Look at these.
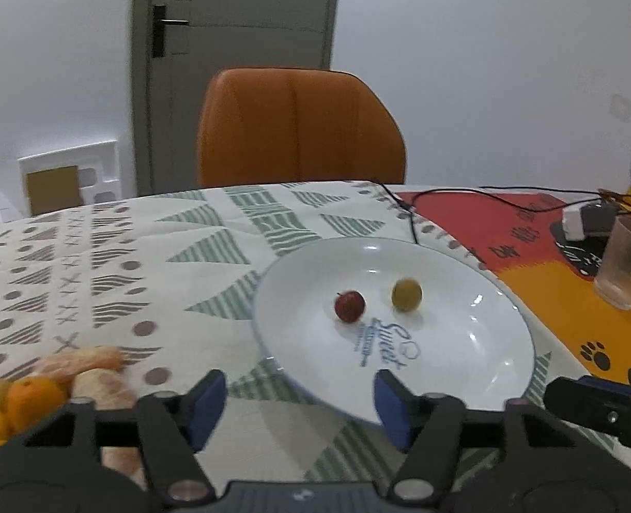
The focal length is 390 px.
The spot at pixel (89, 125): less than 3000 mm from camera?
Yes.
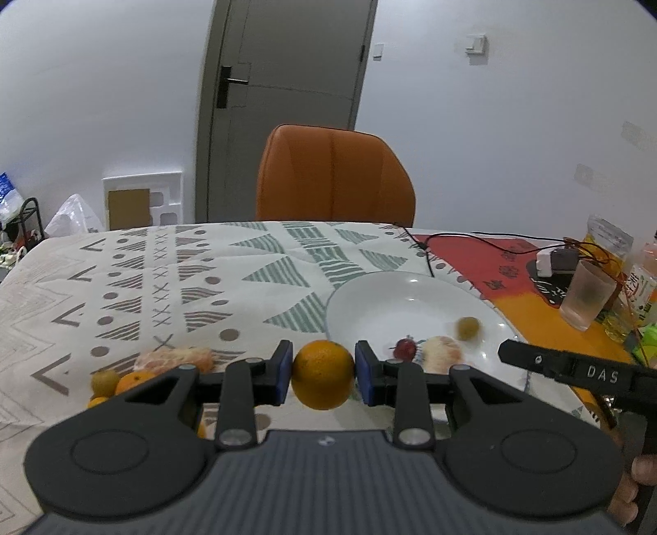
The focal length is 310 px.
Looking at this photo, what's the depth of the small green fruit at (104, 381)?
Approx. 171 mm.
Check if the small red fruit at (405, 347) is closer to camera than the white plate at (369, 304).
Yes.
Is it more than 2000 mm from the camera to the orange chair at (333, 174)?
No.
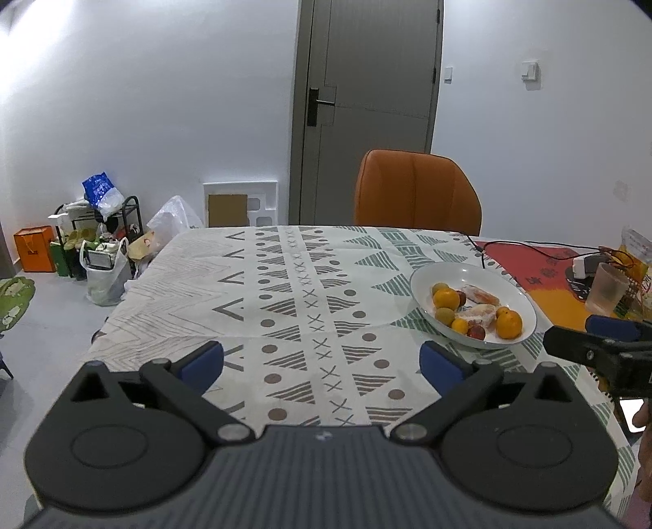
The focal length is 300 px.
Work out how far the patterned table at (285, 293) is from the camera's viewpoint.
Approx. 428 mm.
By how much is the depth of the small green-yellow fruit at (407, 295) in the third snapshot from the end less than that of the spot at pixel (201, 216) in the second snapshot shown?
1268 mm.
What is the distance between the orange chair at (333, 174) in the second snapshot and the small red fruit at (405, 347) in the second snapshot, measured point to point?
Approx. 630 mm.
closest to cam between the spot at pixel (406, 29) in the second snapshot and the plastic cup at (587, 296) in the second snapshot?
The plastic cup at (587, 296) in the second snapshot.
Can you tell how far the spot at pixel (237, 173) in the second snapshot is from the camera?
Approx. 1533 mm.
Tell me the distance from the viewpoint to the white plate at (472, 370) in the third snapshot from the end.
Approx. 255 mm.
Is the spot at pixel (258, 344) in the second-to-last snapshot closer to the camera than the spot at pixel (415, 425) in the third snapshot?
No.
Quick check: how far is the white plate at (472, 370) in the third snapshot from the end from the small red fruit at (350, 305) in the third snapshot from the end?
Approx. 103 mm.
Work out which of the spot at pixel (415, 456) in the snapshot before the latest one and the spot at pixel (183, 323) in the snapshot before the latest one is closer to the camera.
The spot at pixel (415, 456) in the snapshot before the latest one.
